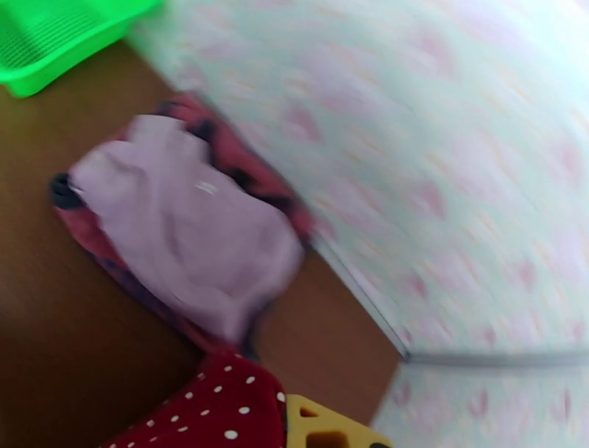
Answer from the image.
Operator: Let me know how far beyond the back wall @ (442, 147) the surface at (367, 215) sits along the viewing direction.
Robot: approximately 14.4 cm
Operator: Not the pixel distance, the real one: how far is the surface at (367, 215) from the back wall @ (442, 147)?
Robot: approximately 16.9 cm
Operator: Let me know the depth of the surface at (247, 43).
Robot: approximately 33.1 cm
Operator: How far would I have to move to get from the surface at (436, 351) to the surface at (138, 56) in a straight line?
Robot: approximately 80.2 cm
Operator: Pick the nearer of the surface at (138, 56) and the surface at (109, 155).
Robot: the surface at (109, 155)
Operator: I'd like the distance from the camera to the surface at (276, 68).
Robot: approximately 34.3 cm
